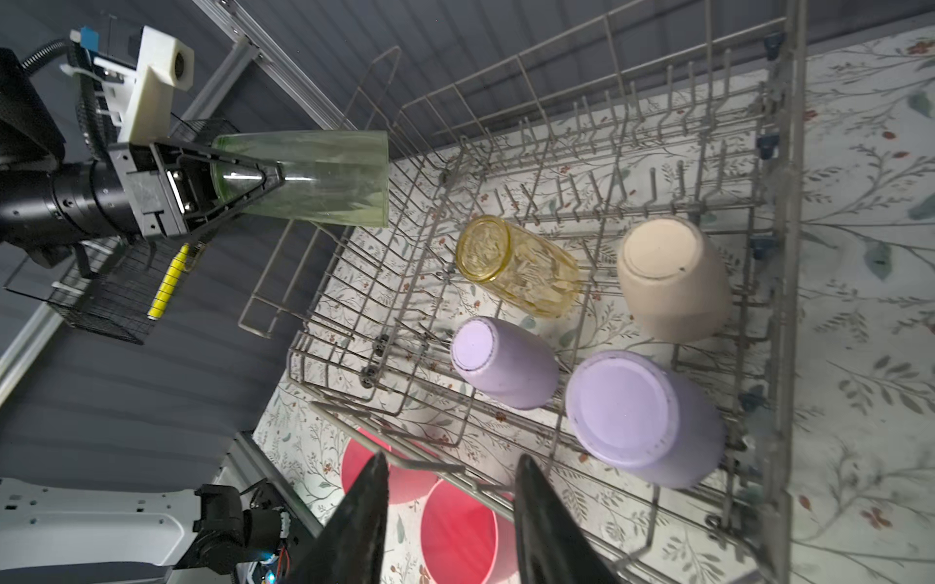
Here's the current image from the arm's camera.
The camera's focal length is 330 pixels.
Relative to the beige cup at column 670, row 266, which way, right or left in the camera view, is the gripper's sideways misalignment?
Left.
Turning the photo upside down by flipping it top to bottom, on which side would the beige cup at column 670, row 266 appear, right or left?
Right.
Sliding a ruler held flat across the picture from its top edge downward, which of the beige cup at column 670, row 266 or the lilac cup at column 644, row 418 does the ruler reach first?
The beige cup.
